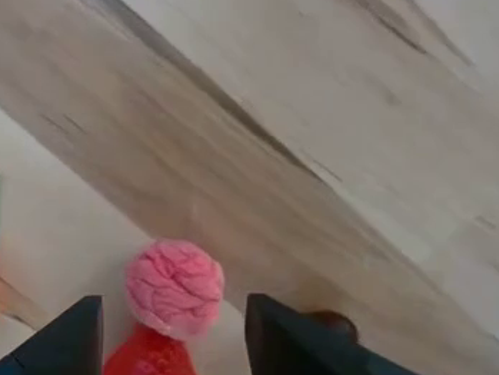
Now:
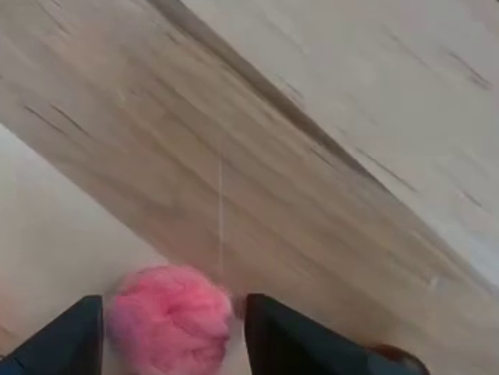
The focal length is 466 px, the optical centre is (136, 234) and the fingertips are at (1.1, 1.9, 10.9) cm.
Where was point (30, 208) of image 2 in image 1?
[44, 195]
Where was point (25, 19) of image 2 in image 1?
[41, 46]
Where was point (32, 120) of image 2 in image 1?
[46, 125]
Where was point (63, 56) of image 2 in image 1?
[71, 75]
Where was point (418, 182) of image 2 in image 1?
[351, 179]
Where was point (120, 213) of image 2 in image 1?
[115, 200]
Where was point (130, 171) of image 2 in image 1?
[123, 166]
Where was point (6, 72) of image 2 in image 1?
[27, 88]
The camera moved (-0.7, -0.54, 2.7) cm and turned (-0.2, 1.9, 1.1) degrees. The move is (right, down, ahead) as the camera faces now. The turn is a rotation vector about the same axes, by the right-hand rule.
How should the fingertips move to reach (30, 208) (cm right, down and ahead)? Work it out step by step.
In image 1: (44, 195)
Lens distortion: small
Without the rotation = (44, 195) rotated by (0.2, -1.9, -1.1) degrees = (27, 195)
Shift in y = 195 - 208 = -13 px
Pixels from centre = 195 - 234 = -39 px
Depth = (focal length · move down - pixels from centre · move ahead) / shift = (466 · (-0.54) - (-39) · 2.7) / (-13) = (-251.64 - (-105.3)) / (-13) = -146.34 / (-13) = 11.3 cm
Right of the camera = (x - centre x) · depth / focal length = (30 - 136) · 11.3 / 466 = -2.6 cm
Down from the camera = (y - centre y) · depth / focal length = (208 - 234) · 11.3 / 466 = -0.6 cm
Offset = (right, down, depth) - fingertips = (-2.6, -0.6, 11.3) - (1.1, 1.9, 10.9) = (-3.7, -2.5, 0.4) cm
If I closed now, would that point be between the fingertips? no
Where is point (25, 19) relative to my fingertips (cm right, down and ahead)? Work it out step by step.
In image 1: (41, 46)
Lens distortion: small
Without the rotation = (41, 46) rotated by (0.2, -1.9, -1.1) degrees = (21, 45)
Shift in y = 45 - 19 = 26 px
Pixels from centre = 45 - 234 = -189 px
Depth = (focal length · move down - pixels from centre · move ahead) / shift = (466 · (-0.54) - (-189) · 2.7) / 26 = (-251.64 - (-510.3)) / 26 = 258.66 / 26 = 9.9 cm
Right of the camera = (x - centre x) · depth / focal length = (25 - 136) · 9.9 / 466 = -2.4 cm
Down from the camera = (y - centre y) · depth / focal length = (19 - 234) · 9.9 / 466 = -4.6 cm
Offset = (right, down, depth) - fingertips = (-2.4, -4.6, 9.9) - (1.1, 1.9, 10.9) = (-3.5, -6.5, -1.0) cm
If I closed now, would that point be between the fingertips? no
